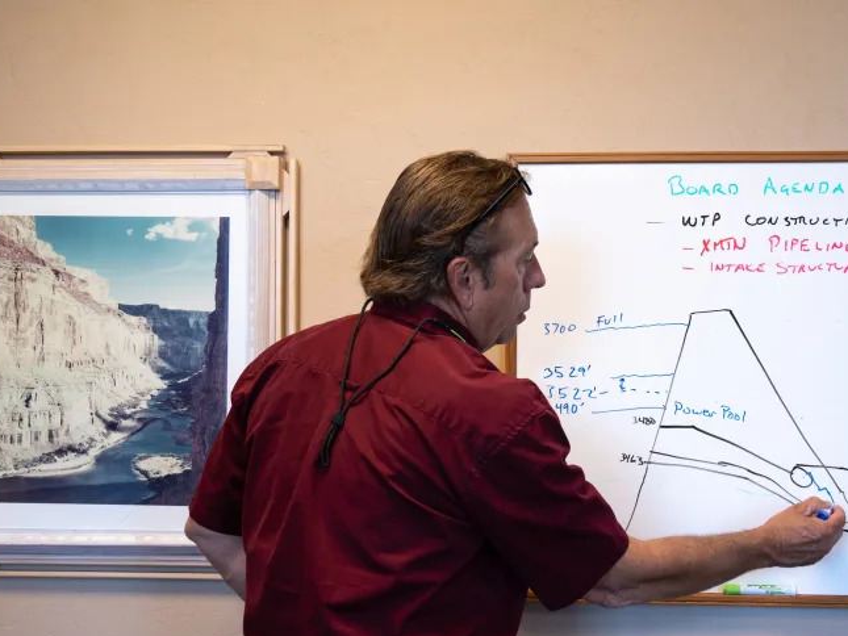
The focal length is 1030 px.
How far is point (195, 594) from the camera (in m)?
2.01
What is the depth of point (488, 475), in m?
1.42
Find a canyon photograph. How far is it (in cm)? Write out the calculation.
Position in the image: (107, 358)
Endpoints: (88, 502), (125, 218)
Size in pixels = √((125 − 88)² + (502 − 218)²) = 286 px
Actual size ≈ 56.0 cm
Depth = focal length × actual size ÷ size in pixels = 1030 × 56.0 ÷ 286 = 201.7 cm
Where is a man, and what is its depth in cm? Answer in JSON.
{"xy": [418, 526], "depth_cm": 143.7}
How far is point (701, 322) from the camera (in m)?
1.95
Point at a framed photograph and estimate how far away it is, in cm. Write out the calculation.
Position in the image: (94, 344)
Endpoints: (3, 569), (172, 151)
Size in pixels = √((172 − 3)² + (569 − 151)²) = 451 px
Actual size ≈ 88.1 cm
Depth = focal length × actual size ÷ size in pixels = 1030 × 88.1 ÷ 451 = 201.2 cm
